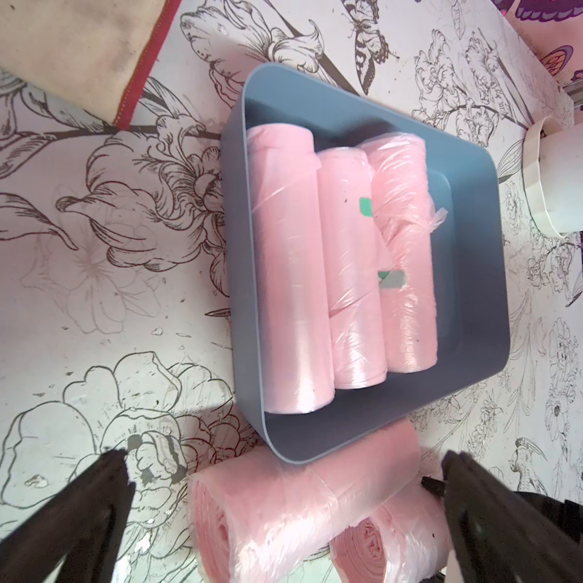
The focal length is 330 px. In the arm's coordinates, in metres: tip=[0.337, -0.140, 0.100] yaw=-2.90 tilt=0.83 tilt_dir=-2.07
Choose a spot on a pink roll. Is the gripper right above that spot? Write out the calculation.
Pink roll: at (270, 508)
Going straight down, the gripper lands at: (186, 408)
Gap right in the picture: about 0.022 m
Gap up in the picture: about -0.034 m
Picture right, in the arm's axes = (cos(yaw), sin(yaw)) = (cos(-2.90), sin(-2.90)) = (-0.971, -0.239)
Picture up, in the arm's axes = (-sin(yaw), cos(yaw)) = (0.239, -0.971)
Move = gap right * picture right + gap up * picture up = 0.022 * (-0.971, -0.239) + (-0.034) * (0.239, -0.971) = (-0.029, 0.028) m
Goal = tip + move = (0.337, -0.140) + (-0.029, 0.028) = (0.308, -0.112) m
Distance to move = sqrt((-0.029)^2 + 0.028^2) = 0.040 m
Lined up (within 0.02 m)? 0.040 >= 0.02, so no
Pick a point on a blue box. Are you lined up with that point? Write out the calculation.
Blue box: at (282, 95)
Going straight down, the gripper lands at: (186, 408)
Gap right in the picture: about 0.036 m
Gap up in the picture: about 0.156 m
Picture right, in the arm's axes = (cos(yaw), sin(yaw)) = (cos(-2.90), sin(-2.90)) = (-0.971, -0.239)
Picture up, in the arm's axes = (-sin(yaw), cos(yaw)) = (0.239, -0.971)
Move = gap right * picture right + gap up * picture up = 0.036 * (-0.971, -0.239) + 0.156 * (0.239, -0.971) = (0.002, -0.160) m
Goal = tip + move = (0.337, -0.140) + (0.002, -0.160) = (0.339, -0.300) m
Distance to move = sqrt(0.002^2 + (-0.160)^2) = 0.160 m
Lined up (within 0.02 m)? 0.160 >= 0.02, so no
